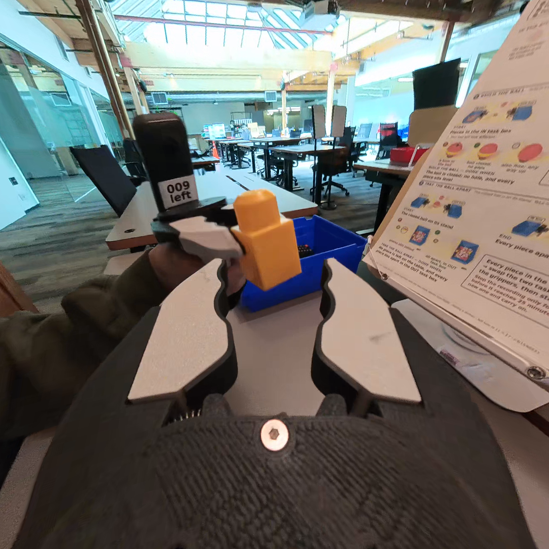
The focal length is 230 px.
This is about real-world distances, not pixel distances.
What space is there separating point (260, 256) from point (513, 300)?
29.4 cm

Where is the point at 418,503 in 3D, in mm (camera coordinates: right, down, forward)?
(26, 41, 41)

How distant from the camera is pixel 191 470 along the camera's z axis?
0.147 feet

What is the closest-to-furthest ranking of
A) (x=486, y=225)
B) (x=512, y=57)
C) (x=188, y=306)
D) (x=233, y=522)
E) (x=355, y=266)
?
(x=233, y=522) → (x=188, y=306) → (x=486, y=225) → (x=512, y=57) → (x=355, y=266)

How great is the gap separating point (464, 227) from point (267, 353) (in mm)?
335

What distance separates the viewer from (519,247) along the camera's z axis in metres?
0.257

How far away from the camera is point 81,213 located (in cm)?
382.8

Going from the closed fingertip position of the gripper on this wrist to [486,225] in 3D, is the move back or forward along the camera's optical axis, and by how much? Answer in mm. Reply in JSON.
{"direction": "forward", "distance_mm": 140}

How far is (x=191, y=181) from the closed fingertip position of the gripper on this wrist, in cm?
16.4

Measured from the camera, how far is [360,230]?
2624mm

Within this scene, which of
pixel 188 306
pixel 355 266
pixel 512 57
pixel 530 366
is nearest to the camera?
pixel 188 306

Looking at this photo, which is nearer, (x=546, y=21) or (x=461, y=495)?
(x=461, y=495)

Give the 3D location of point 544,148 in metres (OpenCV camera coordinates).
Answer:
(0.300, -0.140, 0.256)

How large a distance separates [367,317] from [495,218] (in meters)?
0.313

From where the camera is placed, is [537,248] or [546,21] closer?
[537,248]

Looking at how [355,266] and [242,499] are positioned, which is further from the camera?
[355,266]

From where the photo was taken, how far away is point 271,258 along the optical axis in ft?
0.468

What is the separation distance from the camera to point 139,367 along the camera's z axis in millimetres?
68

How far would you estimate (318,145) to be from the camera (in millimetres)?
3483

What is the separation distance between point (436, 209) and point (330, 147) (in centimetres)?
338.5

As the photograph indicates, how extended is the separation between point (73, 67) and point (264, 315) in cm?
755.7

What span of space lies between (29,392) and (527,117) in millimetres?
669

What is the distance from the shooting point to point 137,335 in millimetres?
78

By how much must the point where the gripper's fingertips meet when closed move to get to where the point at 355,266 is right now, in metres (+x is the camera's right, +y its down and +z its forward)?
(0.184, -0.011, 0.379)

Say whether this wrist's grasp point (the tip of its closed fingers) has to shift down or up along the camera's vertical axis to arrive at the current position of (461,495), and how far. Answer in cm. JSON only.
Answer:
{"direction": "down", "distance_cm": 4.8}

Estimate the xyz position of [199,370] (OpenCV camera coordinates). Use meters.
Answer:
(-0.022, 0.028, 0.067)

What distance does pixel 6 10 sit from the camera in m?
3.484
